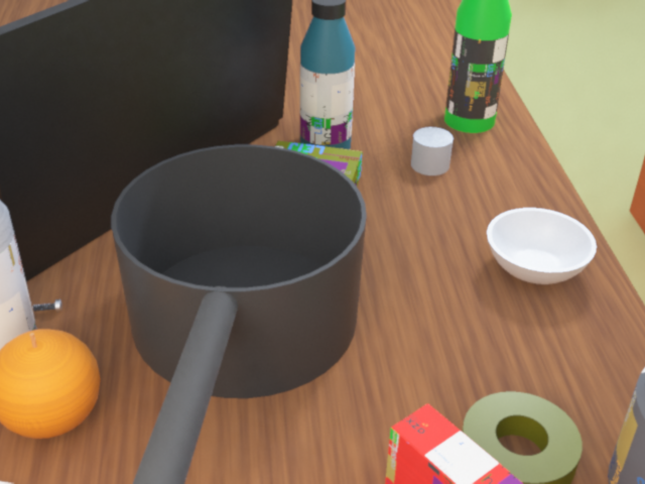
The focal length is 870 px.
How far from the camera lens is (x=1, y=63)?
0.55 meters

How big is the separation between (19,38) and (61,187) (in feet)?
0.43

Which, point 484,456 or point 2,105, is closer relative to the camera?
point 484,456

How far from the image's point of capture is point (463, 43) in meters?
0.81

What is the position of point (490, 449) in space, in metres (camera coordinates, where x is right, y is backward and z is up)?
(0.100, -0.523, -0.124)

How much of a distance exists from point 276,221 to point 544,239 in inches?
8.56

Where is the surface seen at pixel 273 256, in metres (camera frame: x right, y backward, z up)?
(-0.039, -0.693, -0.012)

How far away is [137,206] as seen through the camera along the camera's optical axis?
24.37 inches

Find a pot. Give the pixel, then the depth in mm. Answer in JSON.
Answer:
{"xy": [235, 244], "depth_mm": 701}

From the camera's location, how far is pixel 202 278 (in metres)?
0.67

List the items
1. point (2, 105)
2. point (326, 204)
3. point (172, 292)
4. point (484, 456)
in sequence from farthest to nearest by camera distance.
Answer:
point (326, 204) > point (2, 105) > point (172, 292) > point (484, 456)

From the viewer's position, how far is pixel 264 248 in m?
0.70

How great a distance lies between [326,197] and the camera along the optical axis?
2.121 feet

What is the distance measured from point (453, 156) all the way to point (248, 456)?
1.298 ft

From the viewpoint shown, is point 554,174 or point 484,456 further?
point 554,174

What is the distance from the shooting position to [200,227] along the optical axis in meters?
0.68

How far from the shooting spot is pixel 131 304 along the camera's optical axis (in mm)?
575

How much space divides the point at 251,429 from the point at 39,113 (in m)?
0.26
